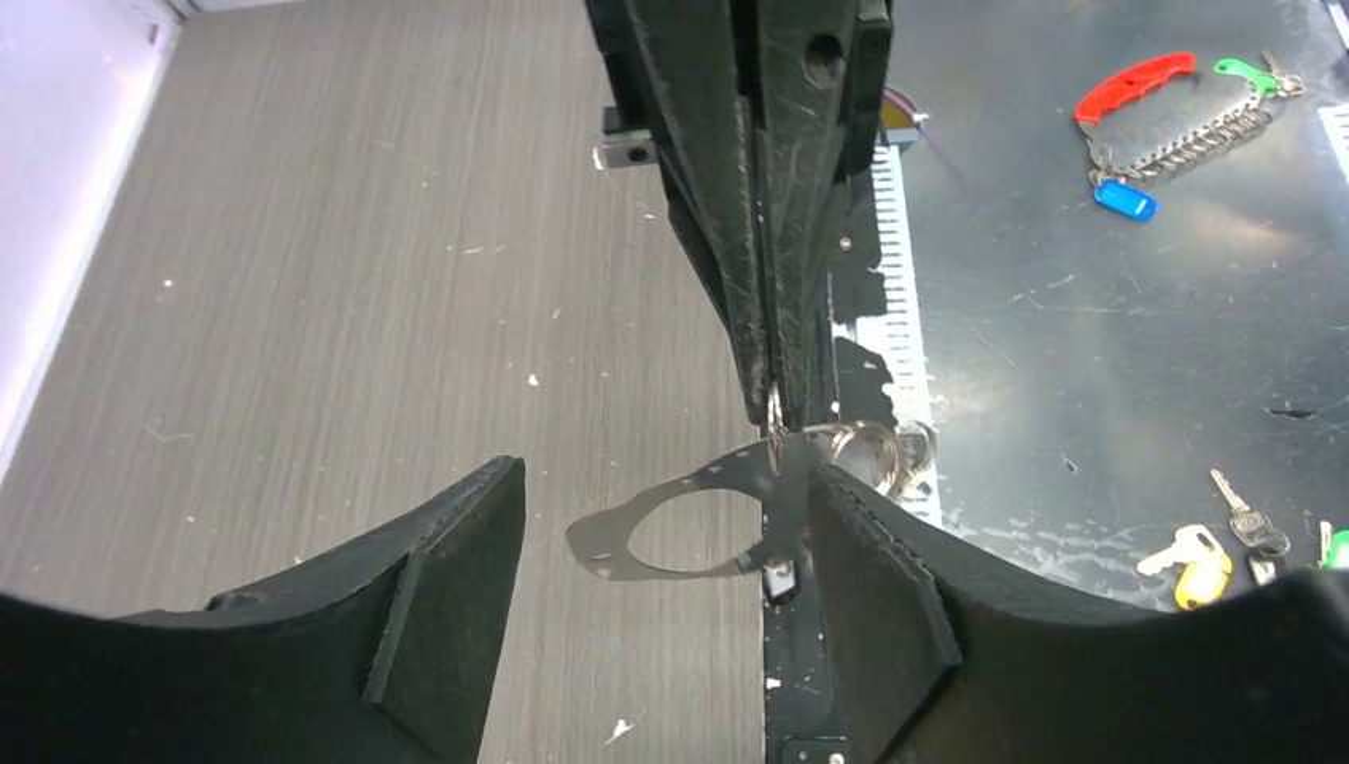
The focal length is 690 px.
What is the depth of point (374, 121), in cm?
73.4
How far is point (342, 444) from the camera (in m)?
0.59
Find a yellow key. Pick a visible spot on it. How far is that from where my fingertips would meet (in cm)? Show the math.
Where the fingertips would meet: at (662, 468), depth: about 14.9 cm
Yellow key: at (1206, 576), depth: about 44.7 cm
Ahead = object depth - fingertip depth = 44.7 - 14.9 = 29.8 cm
Right of the fingertips: about 35.3 cm
Down from the fingertips: about 10.8 cm
Total distance = sqrt(ahead^2 + right^2 + down^2) = sqrt(29.8^2 + 35.3^2 + 10.8^2) = 47.4 cm
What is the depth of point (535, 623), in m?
0.51
